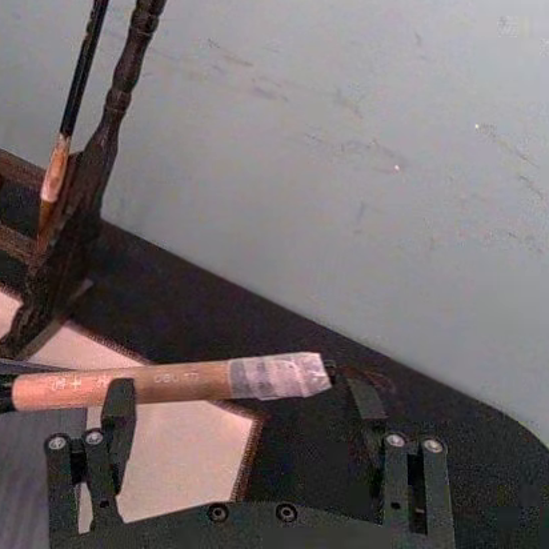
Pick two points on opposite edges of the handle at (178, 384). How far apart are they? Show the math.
Real size ≈ 10.3 cm
Endpoints: (12, 398), (327, 372)
Apparent size = √((327 − 12)² + (398 − 372)²) = 316 px
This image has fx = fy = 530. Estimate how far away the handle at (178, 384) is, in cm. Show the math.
Depth = focal length × real size / apparent size = 530 × 10.3 / 316 = 17.3 cm
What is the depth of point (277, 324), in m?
0.447
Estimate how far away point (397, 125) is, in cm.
40.4
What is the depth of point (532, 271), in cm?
41.4
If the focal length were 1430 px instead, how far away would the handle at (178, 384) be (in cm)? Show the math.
Depth = focal length × real size / apparent size = 1430 × 10.3 / 316 = 46.6 cm
